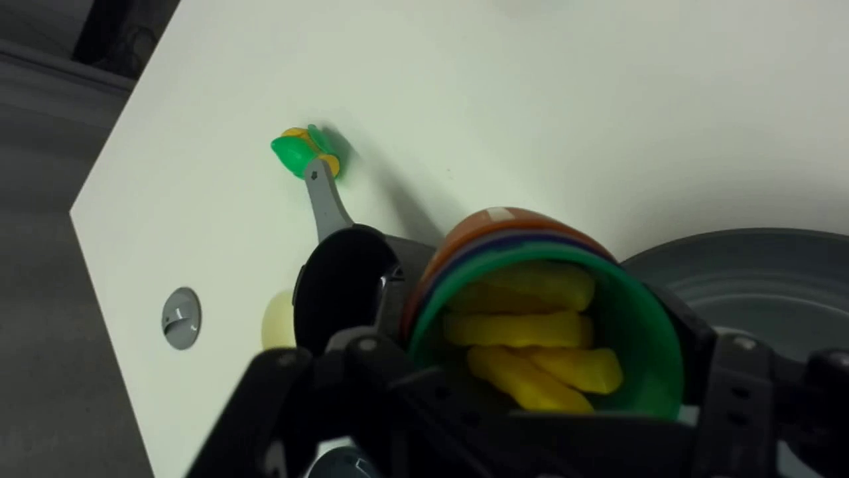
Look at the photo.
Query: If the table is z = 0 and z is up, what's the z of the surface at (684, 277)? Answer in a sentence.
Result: Measured up from the table, the surface at (684, 277) is at 1.6 centimetres.
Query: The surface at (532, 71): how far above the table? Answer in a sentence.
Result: Relative to the table, the height of the surface at (532, 71) is 0.0 centimetres.
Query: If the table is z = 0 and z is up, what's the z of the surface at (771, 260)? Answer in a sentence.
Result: The surface at (771, 260) is 1.8 centimetres above the table.
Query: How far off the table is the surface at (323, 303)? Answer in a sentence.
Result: Relative to the table, the height of the surface at (323, 303) is 5.9 centimetres.
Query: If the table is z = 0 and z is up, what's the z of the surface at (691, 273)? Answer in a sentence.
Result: The surface at (691, 273) is 1.7 centimetres above the table.
